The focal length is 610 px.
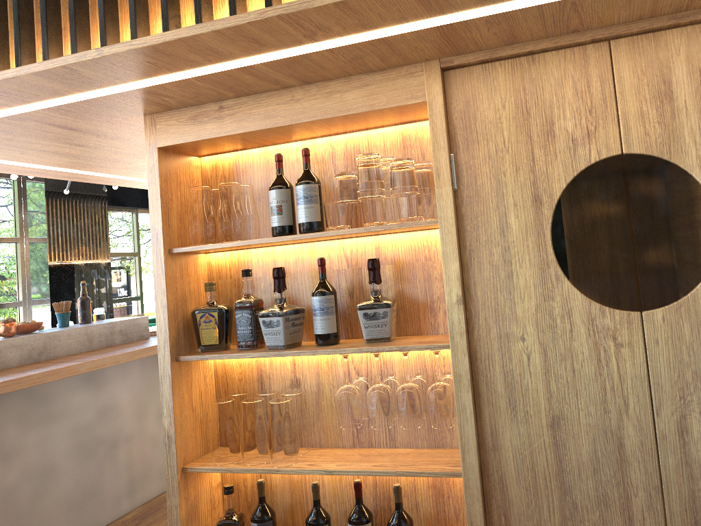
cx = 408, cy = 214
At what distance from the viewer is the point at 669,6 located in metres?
1.61

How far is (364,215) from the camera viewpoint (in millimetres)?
1997

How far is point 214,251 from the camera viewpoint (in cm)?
229

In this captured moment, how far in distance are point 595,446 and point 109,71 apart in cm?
172

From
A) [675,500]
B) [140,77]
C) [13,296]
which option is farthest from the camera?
[13,296]

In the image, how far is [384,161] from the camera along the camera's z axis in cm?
203

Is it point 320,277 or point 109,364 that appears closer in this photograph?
point 320,277

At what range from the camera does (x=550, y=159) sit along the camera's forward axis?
1775mm

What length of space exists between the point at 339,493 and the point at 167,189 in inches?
49.2

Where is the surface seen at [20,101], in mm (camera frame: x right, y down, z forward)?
(-1215, -352, 1901)

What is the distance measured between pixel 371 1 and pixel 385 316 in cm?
102

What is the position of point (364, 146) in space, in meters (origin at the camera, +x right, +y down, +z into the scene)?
(-0.16, -0.24, 2.19)

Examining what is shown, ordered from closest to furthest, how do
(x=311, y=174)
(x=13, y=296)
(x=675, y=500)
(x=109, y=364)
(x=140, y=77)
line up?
(x=675, y=500), (x=140, y=77), (x=311, y=174), (x=109, y=364), (x=13, y=296)

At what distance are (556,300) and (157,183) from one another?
4.68 ft

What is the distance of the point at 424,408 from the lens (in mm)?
2005

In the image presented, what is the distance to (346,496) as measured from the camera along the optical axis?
215 cm

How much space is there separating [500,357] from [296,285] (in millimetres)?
836

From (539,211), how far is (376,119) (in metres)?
0.64

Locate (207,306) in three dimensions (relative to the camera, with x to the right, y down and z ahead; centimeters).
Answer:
(-72, 33, 218)

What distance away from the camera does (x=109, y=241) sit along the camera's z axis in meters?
8.69

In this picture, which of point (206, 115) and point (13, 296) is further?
point (13, 296)

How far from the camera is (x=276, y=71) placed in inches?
72.4
